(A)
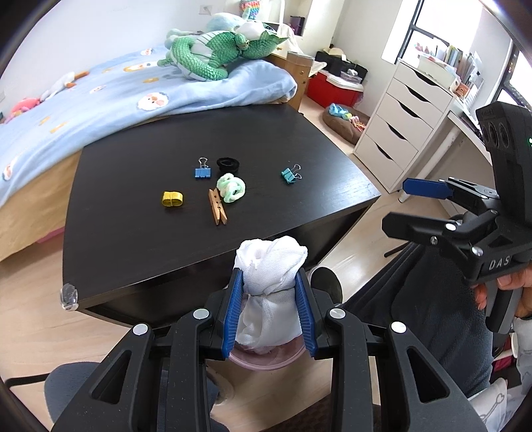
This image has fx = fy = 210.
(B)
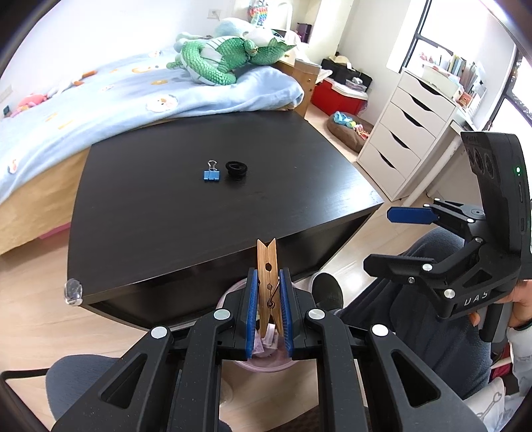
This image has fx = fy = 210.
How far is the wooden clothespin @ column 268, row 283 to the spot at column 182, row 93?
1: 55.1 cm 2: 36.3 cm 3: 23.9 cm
1
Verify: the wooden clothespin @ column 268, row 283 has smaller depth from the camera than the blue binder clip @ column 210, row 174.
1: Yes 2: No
1
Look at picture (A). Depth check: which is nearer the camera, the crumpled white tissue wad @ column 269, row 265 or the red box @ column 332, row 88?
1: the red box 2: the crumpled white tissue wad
2
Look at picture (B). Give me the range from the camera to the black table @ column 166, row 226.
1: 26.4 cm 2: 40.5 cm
1
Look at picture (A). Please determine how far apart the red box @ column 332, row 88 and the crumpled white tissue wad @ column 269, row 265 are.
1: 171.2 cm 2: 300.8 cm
1
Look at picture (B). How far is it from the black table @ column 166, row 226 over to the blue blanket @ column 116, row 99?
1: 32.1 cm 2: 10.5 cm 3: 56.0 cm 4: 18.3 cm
3
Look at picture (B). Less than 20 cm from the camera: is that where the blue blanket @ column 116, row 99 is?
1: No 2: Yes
1
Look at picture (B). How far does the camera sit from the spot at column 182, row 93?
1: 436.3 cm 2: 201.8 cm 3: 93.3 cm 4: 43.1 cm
4
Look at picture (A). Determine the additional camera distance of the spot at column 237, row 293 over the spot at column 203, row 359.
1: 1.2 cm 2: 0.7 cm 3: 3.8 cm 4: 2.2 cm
3
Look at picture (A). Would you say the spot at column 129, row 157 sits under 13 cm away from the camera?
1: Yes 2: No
2
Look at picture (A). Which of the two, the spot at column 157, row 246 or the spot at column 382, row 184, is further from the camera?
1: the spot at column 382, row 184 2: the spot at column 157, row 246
1
